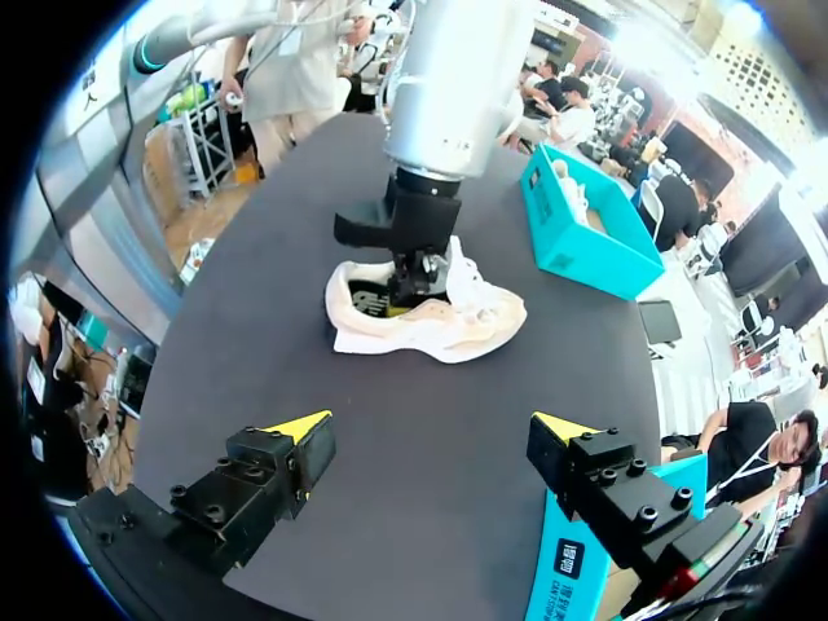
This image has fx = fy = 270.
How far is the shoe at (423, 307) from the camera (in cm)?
36.1
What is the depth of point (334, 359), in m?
0.35
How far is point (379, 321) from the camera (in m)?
0.31
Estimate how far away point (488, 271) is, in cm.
48.9
